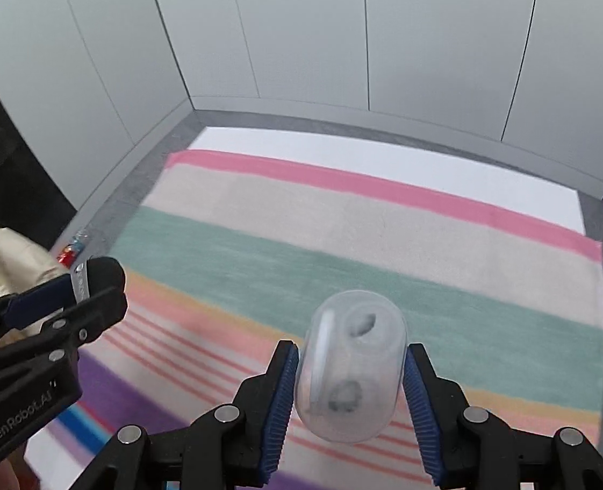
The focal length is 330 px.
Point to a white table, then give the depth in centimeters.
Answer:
(345, 148), 40.2 centimeters

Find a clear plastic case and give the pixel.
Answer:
[352,381]

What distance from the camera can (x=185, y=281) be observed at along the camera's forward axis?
1.070 feet

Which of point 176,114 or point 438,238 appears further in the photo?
point 176,114

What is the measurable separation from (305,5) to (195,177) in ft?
2.667

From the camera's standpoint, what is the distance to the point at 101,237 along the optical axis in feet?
3.595

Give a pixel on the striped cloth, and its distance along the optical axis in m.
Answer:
[372,261], 0.301 m

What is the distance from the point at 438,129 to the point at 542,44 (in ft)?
1.565

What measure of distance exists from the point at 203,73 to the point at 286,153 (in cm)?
116.5

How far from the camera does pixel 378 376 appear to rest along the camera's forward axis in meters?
0.106

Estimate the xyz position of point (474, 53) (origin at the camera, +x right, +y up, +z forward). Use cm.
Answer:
(46.6, 56.0, 73.5)

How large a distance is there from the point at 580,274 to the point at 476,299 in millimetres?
130

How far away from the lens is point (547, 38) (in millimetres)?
566

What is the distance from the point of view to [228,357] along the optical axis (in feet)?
0.889

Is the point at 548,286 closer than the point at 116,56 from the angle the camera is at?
Yes

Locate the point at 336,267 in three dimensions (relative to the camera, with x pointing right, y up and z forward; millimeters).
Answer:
(32, -21, 304)

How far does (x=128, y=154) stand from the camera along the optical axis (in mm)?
1259

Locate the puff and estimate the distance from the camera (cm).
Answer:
(101, 275), 16.8 cm

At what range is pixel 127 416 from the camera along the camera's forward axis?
0.823 ft

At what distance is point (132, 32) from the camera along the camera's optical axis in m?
1.014

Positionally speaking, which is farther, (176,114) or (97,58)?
(176,114)
